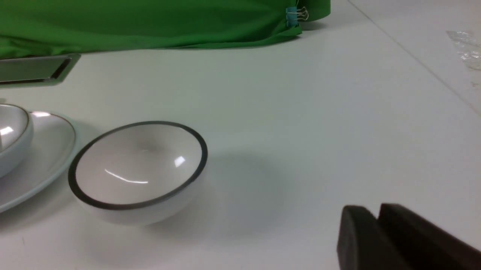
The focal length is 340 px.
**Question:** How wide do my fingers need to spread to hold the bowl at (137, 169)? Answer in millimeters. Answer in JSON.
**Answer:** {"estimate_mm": 111}

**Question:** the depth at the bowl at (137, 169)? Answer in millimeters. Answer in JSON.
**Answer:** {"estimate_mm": 324}

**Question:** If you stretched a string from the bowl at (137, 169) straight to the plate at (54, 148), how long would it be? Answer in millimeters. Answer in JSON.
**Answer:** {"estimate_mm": 125}

